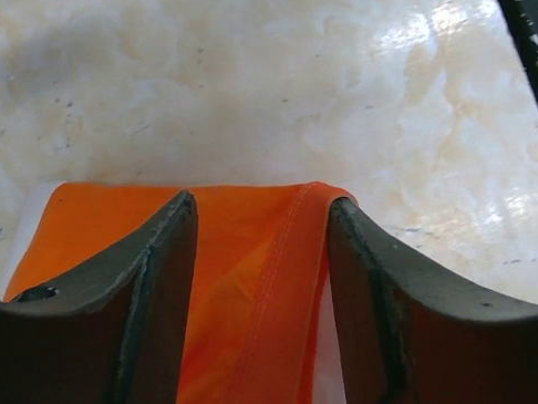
To reach the underwear @ column 86, row 216, the hand has to go left.
To be level with the underwear @ column 86, row 216, the gripper must still advance 3 centimetres.
